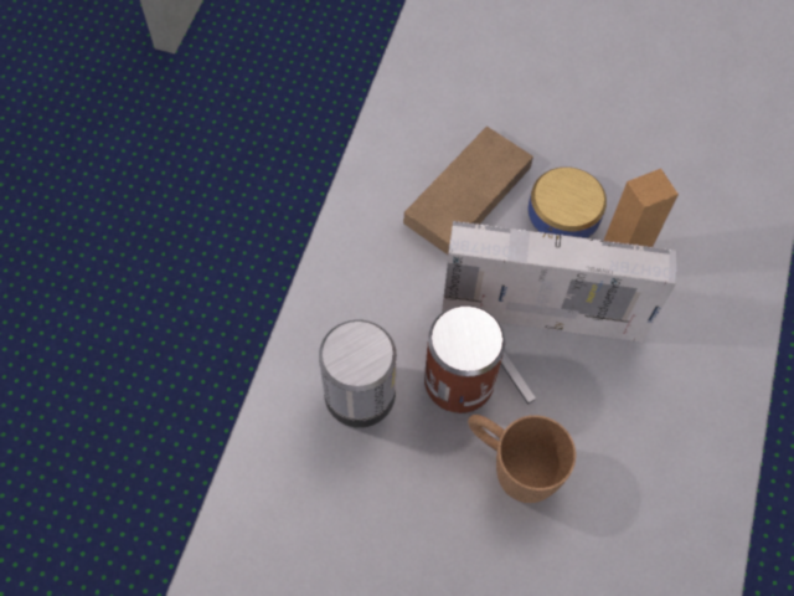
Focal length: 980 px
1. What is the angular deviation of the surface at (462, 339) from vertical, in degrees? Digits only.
90
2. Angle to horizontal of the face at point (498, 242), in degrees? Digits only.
0
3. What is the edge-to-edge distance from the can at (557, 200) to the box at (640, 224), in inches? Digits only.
0.9
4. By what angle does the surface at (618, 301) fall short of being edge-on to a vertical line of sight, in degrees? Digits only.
0
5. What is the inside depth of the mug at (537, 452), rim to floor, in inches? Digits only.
2.4
